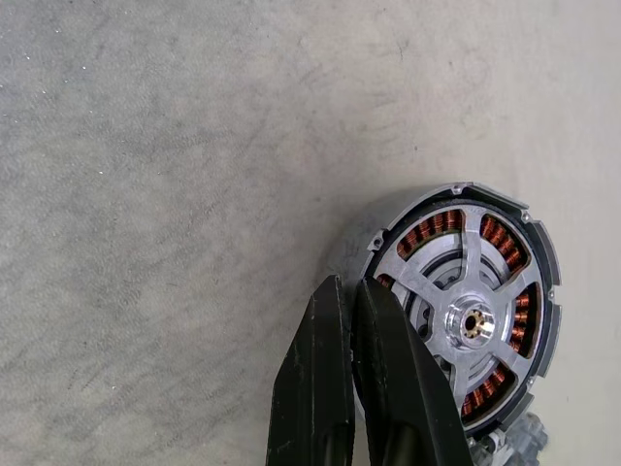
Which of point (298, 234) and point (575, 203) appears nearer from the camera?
point (298, 234)

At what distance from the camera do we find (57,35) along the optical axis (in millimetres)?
93

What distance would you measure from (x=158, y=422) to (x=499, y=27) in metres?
0.20

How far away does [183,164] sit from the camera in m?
0.11

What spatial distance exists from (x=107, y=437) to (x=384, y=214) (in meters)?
0.10

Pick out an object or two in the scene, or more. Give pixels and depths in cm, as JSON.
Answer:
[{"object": "rotor", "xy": [466, 321], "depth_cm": 11.1}, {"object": "housing", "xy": [540, 292], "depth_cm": 12.1}]

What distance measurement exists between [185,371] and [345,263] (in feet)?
0.18

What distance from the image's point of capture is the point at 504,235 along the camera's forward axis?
11.9 centimetres

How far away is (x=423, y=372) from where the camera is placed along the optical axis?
0.217 ft

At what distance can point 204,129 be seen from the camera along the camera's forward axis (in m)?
0.11

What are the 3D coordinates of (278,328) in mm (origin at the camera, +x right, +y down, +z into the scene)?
(-8, 31, 124)

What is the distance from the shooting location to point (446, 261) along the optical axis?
4.30 inches

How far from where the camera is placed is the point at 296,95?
0.399 feet

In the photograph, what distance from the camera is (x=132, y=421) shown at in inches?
4.15

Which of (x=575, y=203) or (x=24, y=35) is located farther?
(x=575, y=203)

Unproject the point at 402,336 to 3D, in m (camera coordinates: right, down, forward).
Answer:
(0.019, 0.020, 0.072)

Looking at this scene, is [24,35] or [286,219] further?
[286,219]

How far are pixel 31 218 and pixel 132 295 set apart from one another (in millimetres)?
31
